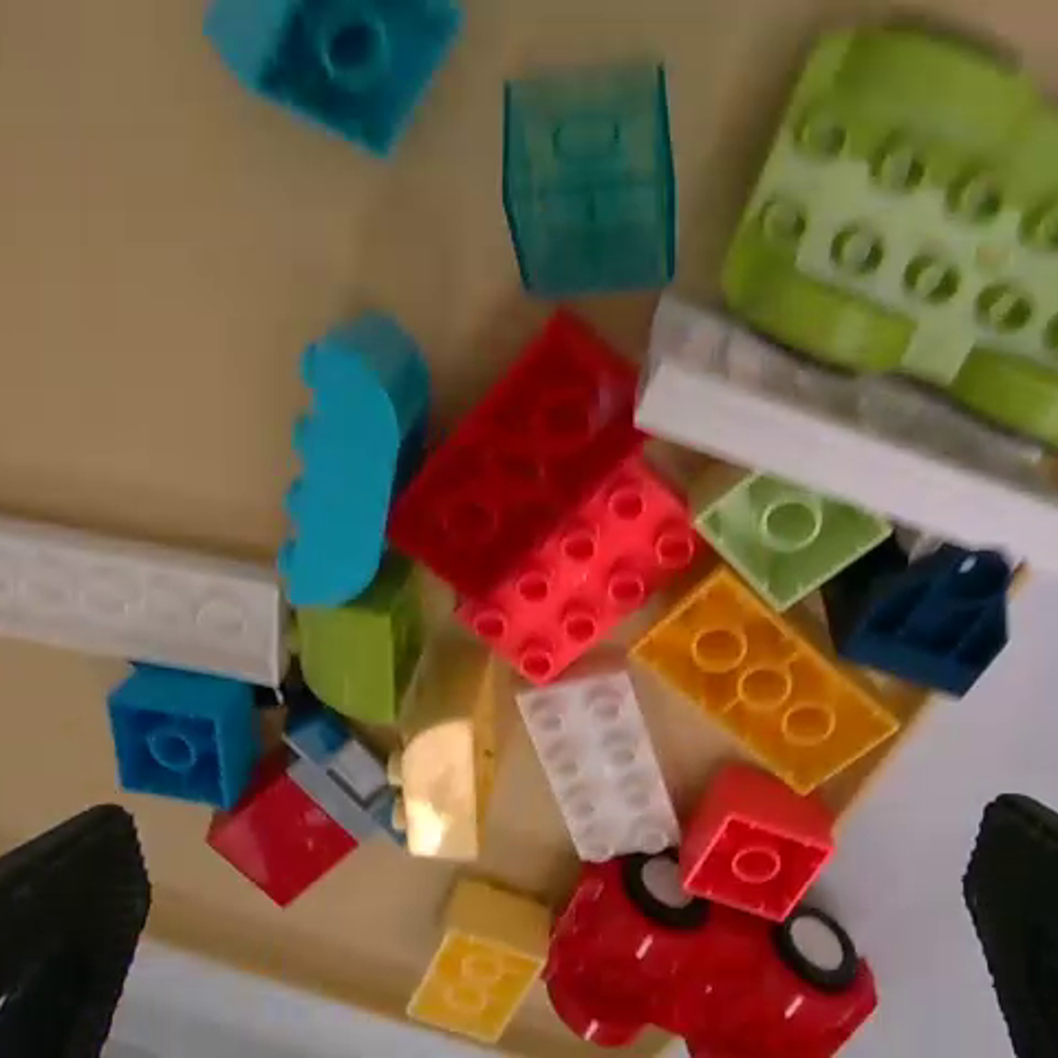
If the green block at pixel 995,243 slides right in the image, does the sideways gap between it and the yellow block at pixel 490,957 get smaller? no
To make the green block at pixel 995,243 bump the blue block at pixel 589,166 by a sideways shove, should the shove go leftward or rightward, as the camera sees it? leftward
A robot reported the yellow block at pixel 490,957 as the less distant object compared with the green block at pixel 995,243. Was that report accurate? no
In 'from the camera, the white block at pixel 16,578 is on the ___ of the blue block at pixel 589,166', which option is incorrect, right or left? right
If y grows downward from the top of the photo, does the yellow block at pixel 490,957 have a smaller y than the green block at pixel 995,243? no
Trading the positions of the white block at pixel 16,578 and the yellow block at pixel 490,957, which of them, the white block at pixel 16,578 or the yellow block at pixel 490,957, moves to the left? the yellow block
